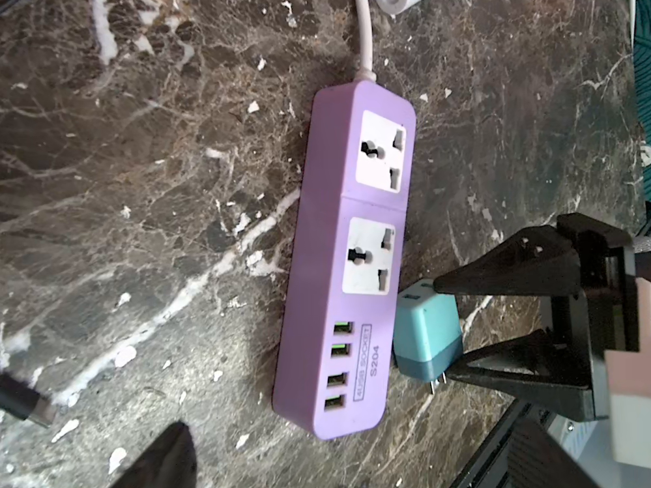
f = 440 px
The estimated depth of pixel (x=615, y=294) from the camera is 8.2 inches.
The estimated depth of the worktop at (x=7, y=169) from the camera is 5.9 inches.
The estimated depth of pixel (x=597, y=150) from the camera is 19.6 inches.
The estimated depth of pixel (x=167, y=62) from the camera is 7.0 inches.
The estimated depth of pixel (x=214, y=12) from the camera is 7.4 inches.
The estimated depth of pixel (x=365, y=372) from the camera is 8.6 inches.
